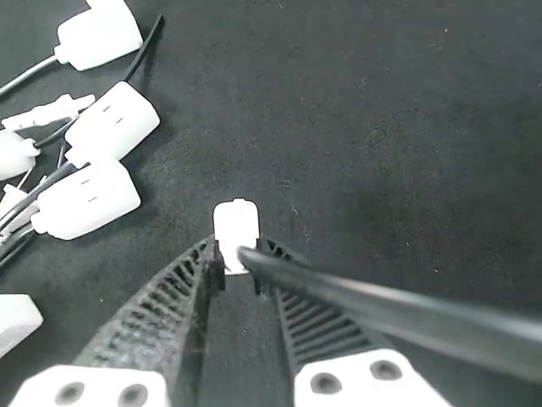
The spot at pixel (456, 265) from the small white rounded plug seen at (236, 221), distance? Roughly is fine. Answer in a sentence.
My estimate is 13 cm.

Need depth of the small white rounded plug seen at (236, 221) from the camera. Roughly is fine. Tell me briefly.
Maybe 13 cm.

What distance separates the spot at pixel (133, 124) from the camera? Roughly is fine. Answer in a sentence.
It's about 22 cm away.

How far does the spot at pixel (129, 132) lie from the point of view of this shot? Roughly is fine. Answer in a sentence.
It's 22 cm away.

